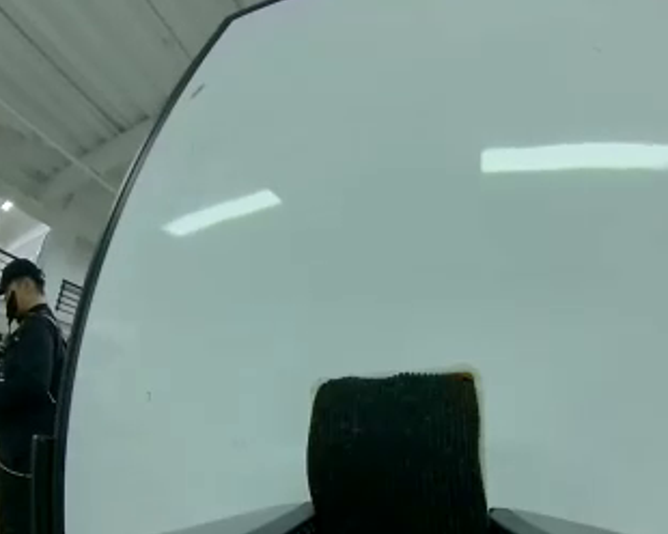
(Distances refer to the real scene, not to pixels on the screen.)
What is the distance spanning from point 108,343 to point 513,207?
0.25 meters

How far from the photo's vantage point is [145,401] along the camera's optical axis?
0.17 meters

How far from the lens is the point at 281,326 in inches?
5.97

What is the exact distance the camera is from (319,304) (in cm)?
14.8

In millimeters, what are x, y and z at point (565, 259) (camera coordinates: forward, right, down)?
(114, 93, -8)

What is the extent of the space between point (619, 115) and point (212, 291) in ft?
0.80

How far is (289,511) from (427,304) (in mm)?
92

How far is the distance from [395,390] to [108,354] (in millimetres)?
205

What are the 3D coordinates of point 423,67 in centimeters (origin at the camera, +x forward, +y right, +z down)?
(20.5, 5.2, -13.4)

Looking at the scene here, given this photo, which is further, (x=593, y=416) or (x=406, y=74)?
(x=406, y=74)

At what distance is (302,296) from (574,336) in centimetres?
11.8

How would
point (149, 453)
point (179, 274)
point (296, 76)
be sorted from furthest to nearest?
point (296, 76), point (179, 274), point (149, 453)

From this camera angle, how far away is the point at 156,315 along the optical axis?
7.60 inches

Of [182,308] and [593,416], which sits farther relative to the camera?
[182,308]

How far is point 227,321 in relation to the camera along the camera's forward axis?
0.17 meters

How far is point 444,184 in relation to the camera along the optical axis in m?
0.15

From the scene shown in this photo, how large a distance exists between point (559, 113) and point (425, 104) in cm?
7.5

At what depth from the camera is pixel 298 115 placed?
0.737 ft

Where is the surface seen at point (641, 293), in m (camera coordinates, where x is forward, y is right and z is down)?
(0.095, 0.120, 0.003)

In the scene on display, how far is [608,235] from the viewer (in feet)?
0.36

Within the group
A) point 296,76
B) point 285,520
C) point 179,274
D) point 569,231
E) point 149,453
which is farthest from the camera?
point 296,76

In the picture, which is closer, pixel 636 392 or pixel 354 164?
pixel 636 392

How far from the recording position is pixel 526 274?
0.387 feet
